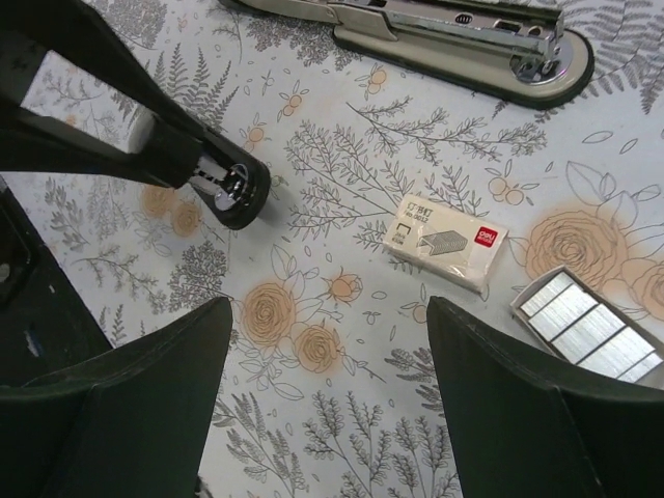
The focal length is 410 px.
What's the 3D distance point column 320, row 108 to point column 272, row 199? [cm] around 6.9 cm
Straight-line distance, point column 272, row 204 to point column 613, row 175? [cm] around 19.0 cm
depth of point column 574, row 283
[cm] around 17.7 cm
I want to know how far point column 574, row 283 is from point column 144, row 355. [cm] around 17.1 cm
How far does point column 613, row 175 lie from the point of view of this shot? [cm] around 18.7 cm
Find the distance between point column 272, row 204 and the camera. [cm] around 27.2 cm
